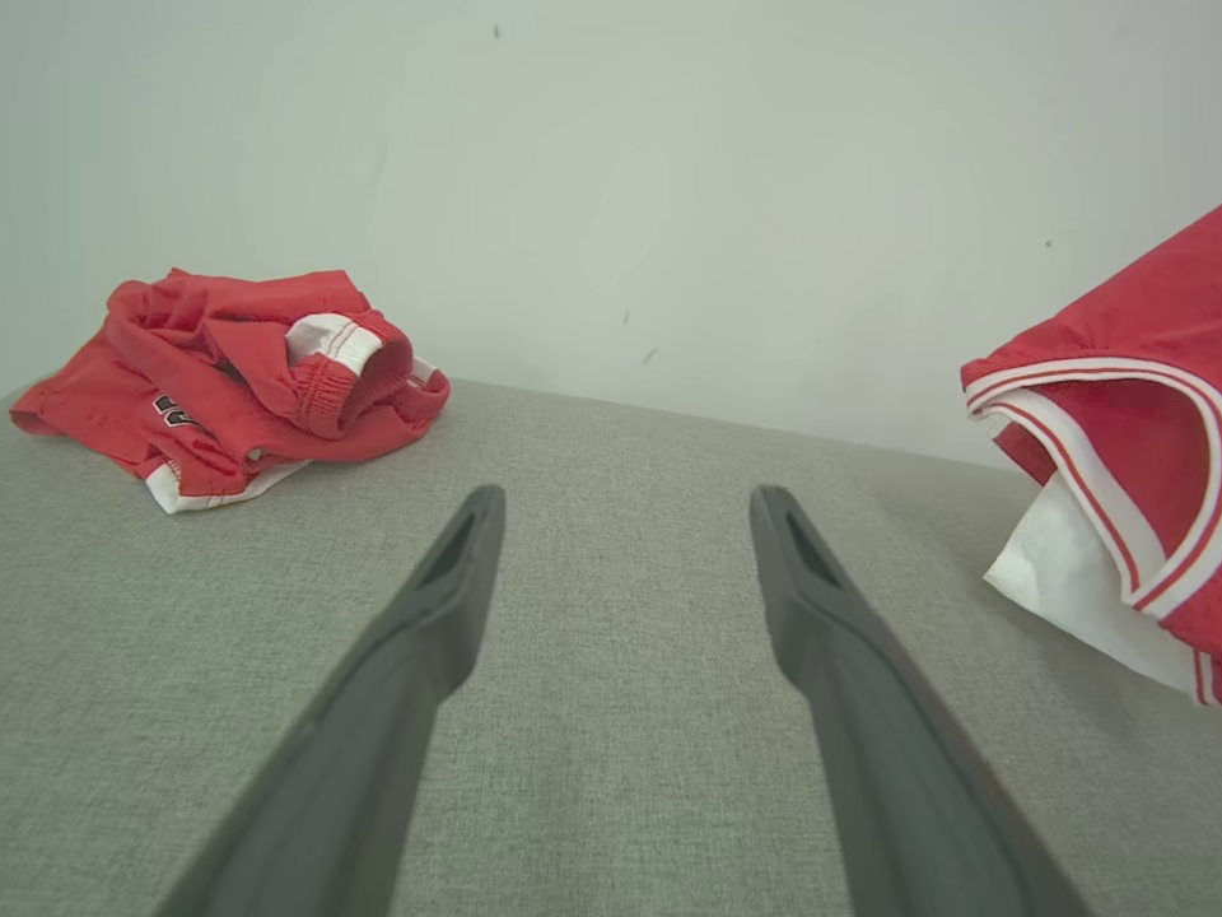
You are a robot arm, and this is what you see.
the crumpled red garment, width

11 centimetres

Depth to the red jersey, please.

29 centimetres

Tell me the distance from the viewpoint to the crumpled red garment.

28 centimetres

